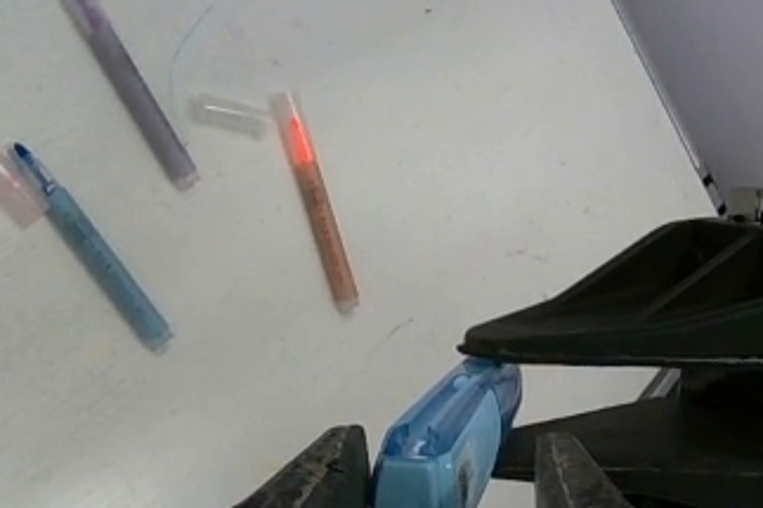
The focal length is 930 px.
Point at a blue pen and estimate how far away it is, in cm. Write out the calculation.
Location: (72, 220)
Endpoints: (15, 148), (165, 345)
Size in the image = √((165 − 15)² + (345 − 148)²) = 248 px
Actual size ≈ 10.6 cm
Depth = focal length × actual size ÷ size in the image = 930 × 10.6 ÷ 248 = 39.8 cm
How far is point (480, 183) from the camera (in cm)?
59.1
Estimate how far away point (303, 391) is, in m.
0.480
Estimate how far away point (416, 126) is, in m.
0.561
